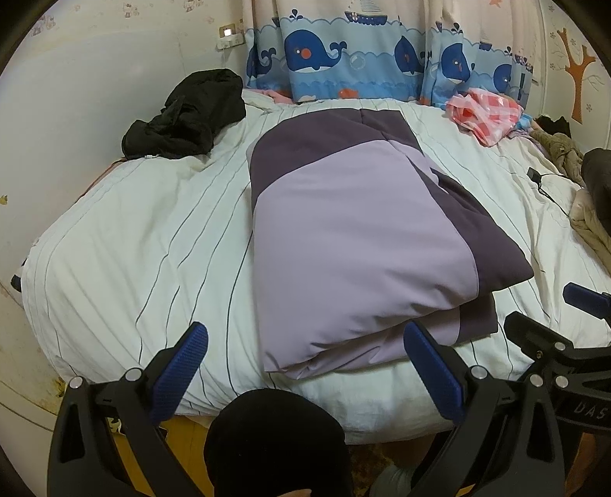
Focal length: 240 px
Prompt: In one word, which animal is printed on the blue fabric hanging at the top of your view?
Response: Whale

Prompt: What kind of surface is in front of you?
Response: It is a bed with a white striped sheet.

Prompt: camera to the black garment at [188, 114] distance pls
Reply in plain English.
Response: Maybe 57.1cm.

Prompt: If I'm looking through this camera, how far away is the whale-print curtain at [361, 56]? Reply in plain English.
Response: Roughly 85.0cm from the viewpoint.

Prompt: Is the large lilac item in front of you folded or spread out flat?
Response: Folded

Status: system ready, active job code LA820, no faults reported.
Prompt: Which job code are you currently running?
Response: LA820

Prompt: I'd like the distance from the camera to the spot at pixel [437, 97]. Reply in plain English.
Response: About 84.8cm from the camera.

